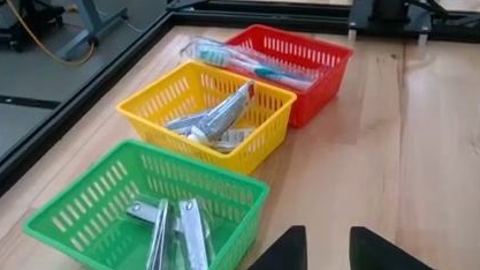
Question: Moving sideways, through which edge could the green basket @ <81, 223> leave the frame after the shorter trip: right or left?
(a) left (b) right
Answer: a

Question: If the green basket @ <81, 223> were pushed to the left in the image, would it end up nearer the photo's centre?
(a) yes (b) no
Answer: b

